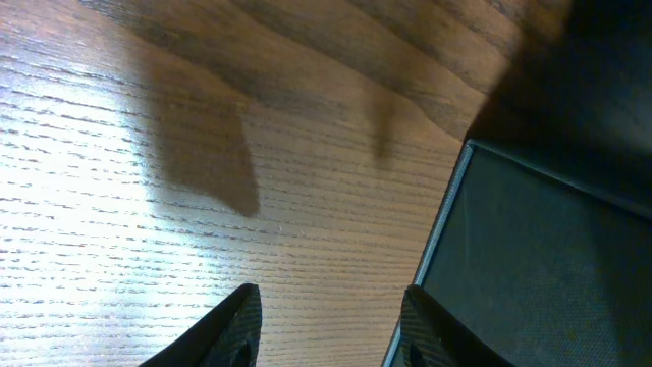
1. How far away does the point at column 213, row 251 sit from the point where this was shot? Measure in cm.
11.3 cm
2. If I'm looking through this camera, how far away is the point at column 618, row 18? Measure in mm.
132 mm
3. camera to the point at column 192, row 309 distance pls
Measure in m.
0.120 m
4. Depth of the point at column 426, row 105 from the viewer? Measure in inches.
4.6 in
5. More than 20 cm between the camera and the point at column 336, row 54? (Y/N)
N
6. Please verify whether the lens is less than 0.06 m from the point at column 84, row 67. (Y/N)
N
